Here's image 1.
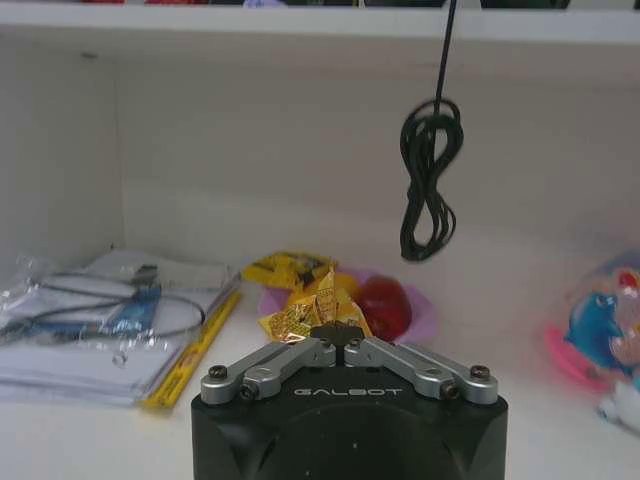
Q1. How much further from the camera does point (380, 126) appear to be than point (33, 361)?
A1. 125 millimeters

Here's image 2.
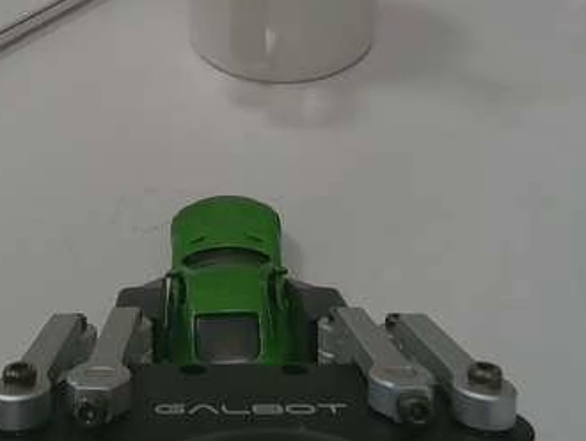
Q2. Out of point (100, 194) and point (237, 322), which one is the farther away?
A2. Point (100, 194)

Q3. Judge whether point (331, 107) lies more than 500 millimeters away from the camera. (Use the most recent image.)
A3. No

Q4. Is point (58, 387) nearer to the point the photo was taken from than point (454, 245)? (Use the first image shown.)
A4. Yes

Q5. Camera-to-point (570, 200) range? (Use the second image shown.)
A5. 266 millimeters

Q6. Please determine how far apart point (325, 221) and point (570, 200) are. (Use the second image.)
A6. 89 millimeters

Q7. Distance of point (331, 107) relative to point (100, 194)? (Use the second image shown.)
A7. 107 millimeters

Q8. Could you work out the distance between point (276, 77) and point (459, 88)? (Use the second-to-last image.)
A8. 238 millimeters

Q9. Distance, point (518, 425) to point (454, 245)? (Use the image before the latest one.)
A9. 233 millimeters

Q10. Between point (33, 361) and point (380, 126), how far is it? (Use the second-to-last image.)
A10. 471 millimeters

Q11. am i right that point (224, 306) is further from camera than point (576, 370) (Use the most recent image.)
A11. No

